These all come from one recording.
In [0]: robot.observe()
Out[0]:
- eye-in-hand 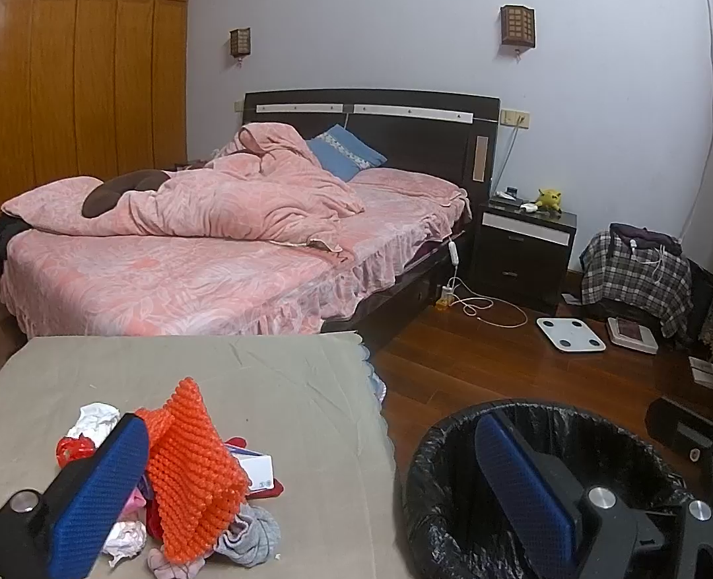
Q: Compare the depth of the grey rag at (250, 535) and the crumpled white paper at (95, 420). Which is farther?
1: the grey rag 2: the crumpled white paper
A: 2
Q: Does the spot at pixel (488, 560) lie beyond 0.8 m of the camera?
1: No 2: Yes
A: 1
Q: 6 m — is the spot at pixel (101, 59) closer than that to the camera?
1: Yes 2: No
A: 1
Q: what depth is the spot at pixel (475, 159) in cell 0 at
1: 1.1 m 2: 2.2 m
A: 2
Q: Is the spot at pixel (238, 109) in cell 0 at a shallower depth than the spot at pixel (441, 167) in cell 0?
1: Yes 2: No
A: 2
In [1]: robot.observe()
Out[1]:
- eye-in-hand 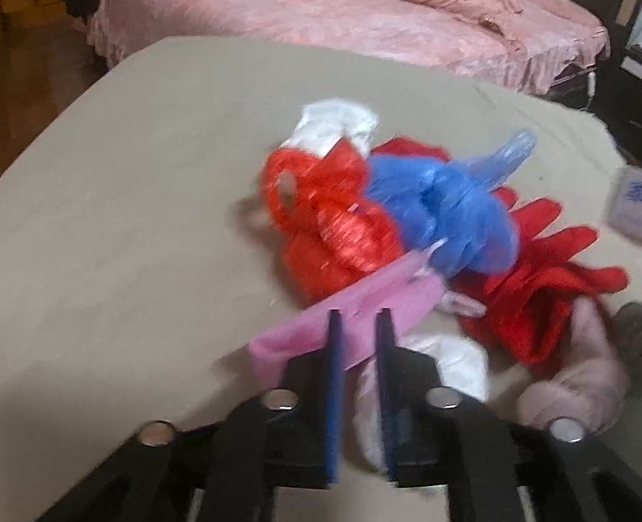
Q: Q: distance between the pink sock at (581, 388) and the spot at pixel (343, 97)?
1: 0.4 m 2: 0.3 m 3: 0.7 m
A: 2
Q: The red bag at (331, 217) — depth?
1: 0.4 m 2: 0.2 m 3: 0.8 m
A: 2
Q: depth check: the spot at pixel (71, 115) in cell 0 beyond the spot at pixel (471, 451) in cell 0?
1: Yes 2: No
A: 1
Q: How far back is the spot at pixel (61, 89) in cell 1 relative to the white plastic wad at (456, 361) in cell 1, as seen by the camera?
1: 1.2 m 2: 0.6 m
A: 1
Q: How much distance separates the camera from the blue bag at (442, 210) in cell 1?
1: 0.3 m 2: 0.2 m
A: 2
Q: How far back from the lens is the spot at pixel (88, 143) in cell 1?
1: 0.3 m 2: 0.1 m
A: 1
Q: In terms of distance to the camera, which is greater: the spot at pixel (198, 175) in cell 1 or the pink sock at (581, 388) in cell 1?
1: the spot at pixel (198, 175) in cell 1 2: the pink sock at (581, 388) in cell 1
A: 1
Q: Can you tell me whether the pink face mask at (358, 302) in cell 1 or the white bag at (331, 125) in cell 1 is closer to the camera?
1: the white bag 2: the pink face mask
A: 2
